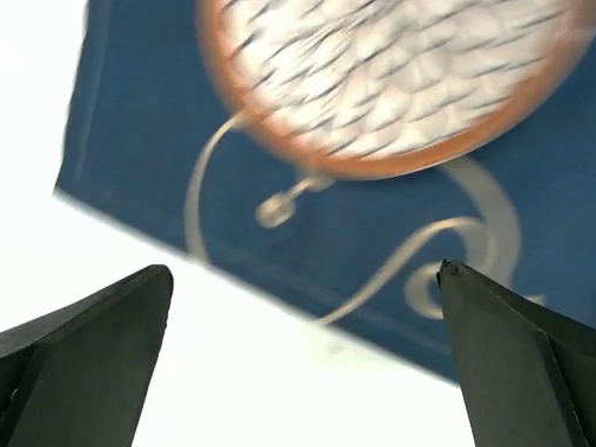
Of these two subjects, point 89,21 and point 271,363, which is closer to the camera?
point 271,363

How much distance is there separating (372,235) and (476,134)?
0.288ft

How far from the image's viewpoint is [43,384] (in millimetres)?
84

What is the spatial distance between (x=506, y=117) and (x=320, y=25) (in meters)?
0.125

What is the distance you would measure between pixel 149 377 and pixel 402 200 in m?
0.178

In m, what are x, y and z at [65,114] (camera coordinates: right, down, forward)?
(-0.187, -0.088, 0.382)

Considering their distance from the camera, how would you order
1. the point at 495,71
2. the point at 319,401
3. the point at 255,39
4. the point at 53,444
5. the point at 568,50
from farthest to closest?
1. the point at 319,401
2. the point at 255,39
3. the point at 495,71
4. the point at 568,50
5. the point at 53,444

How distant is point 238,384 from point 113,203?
6.59 inches

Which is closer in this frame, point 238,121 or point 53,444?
point 53,444

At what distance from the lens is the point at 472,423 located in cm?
12.0

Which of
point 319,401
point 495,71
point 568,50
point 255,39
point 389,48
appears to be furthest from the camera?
point 319,401

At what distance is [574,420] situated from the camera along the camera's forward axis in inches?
2.75

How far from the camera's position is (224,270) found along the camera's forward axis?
1.075 ft

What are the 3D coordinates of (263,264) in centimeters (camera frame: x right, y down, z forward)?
(-2.2, 2.7, 31.4)

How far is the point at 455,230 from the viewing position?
10.11 inches

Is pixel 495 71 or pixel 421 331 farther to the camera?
pixel 421 331

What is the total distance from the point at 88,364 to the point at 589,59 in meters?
0.249

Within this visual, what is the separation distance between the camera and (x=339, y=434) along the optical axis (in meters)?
0.303

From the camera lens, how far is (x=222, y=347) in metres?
0.337

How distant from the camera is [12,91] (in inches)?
16.08

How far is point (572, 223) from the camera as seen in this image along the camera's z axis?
231 millimetres

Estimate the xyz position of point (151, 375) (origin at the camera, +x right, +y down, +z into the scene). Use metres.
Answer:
(-0.042, 0.043, 0.136)

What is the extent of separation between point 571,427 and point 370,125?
0.209m
